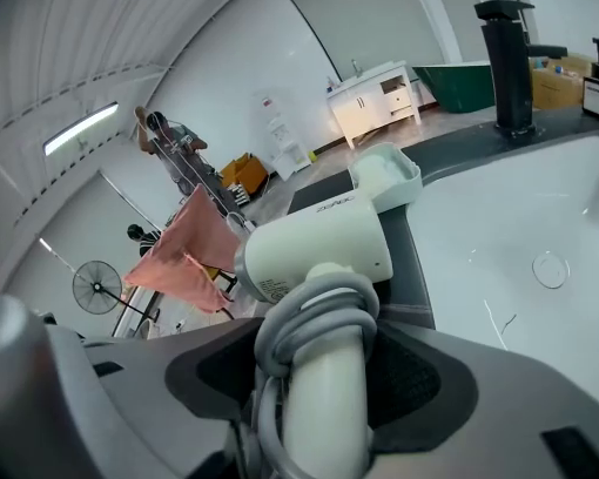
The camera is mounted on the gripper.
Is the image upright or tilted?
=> Tilted, with wide-angle distortion
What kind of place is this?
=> It is a large indoor room with white walls, a curved ceiling and a sink in the foreground.
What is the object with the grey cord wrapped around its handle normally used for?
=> Drying hair
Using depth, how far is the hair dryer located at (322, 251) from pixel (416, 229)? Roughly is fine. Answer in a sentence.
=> In the real scene, the hair dryer located at (322, 251) and pixel (416, 229) are separated by 119 mm, point to point.
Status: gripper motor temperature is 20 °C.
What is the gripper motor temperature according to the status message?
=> The gripper motor temperature is 20 °C.
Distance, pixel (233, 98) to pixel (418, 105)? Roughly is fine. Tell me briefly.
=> Straight-line distance, pixel (233, 98) to pixel (418, 105): 2788 mm.
